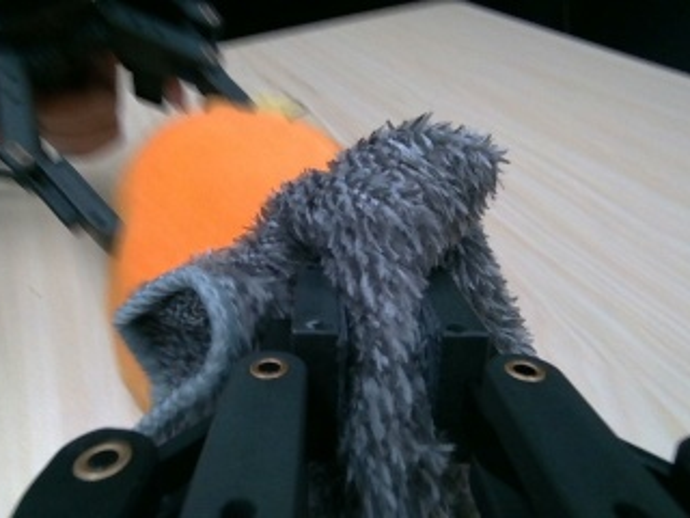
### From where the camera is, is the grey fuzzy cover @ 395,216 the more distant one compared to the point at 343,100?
No

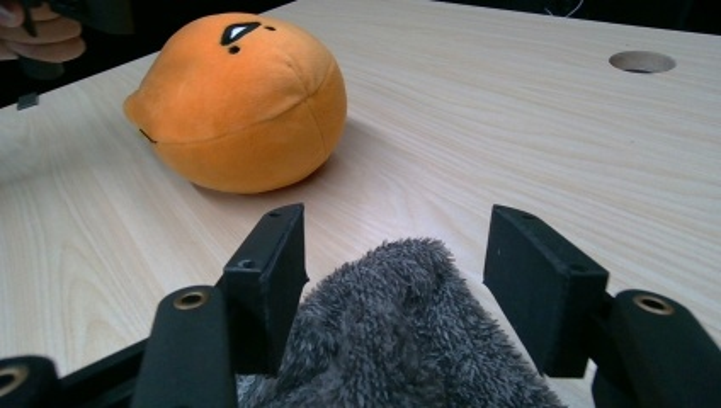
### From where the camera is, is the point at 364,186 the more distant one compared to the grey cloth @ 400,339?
Yes

